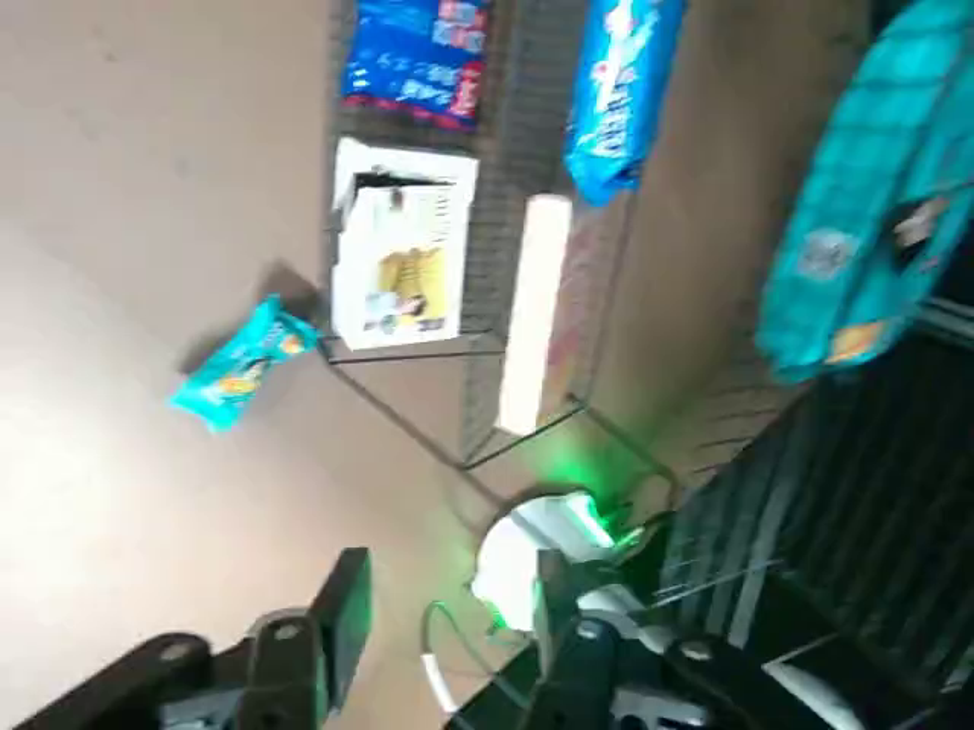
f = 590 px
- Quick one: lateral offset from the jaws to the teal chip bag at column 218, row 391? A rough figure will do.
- 0.21 m to the left or so.
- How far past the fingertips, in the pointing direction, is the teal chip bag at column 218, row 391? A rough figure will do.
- The teal chip bag at column 218, row 391 is 0.31 m ahead.
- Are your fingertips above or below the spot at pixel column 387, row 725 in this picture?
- In the picture, the fingertips are above the spot at pixel column 387, row 725.
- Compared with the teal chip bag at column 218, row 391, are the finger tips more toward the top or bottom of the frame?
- The finger tips are closer to the bottom edge than the teal chip bag at column 218, row 391.
